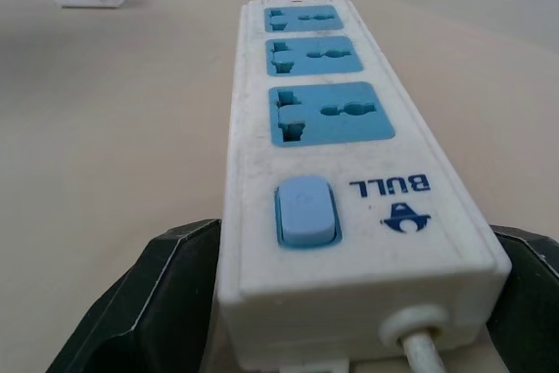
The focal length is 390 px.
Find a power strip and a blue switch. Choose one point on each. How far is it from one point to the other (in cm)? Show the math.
Power strip: pixel (359, 246), depth ≈ 7.3 cm
Blue switch: pixel (307, 221), depth ≈ 7.4 cm
Difference across the image ≈ 1.1 cm
Depth difference = 7.4 - 7.3 = 0.1 cm
Distance = sqrt(difference across the image^2 + depth difference^2) = sqrt(1.1^2 + 0.1^2) = 1.1 cm
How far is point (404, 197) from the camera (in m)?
0.081
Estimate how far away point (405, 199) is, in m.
0.081
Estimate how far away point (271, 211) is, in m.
0.080
